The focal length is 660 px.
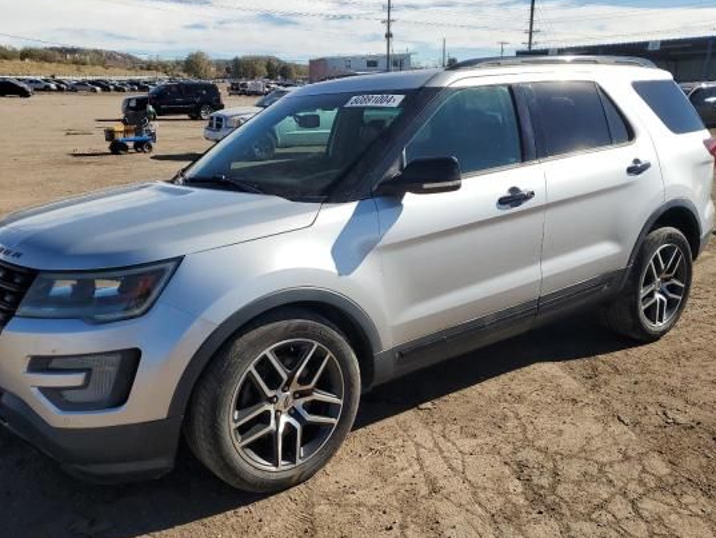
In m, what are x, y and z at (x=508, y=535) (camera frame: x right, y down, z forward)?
(0.61, 1.08, 2.67)

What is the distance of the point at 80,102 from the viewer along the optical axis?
51115mm

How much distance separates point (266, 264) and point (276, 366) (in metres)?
0.45

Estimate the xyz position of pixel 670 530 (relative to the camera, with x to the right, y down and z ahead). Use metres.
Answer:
(1.27, 1.06, 2.70)

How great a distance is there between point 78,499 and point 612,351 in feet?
11.4

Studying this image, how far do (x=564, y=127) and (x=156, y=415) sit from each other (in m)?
2.86

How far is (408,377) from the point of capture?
4.19 m

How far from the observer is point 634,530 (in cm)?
270

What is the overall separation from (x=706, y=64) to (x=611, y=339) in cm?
3961

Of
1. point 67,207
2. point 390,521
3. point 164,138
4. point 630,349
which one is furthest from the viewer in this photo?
point 164,138

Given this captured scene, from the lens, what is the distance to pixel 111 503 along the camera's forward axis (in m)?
2.90

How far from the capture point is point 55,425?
8.27ft

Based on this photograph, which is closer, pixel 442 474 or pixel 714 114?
pixel 442 474

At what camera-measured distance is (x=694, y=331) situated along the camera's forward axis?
4.92 metres

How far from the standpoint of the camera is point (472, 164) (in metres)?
3.56

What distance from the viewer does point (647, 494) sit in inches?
116

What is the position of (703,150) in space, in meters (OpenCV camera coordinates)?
(2.48, -0.85, 4.84)

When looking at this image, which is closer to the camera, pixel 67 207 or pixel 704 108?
pixel 67 207

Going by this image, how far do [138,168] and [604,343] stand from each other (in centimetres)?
1191

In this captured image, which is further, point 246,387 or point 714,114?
point 714,114

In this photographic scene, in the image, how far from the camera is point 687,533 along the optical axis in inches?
106

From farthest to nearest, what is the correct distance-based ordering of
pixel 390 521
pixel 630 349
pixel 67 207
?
pixel 630 349, pixel 67 207, pixel 390 521

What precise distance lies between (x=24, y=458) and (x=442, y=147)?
103 inches
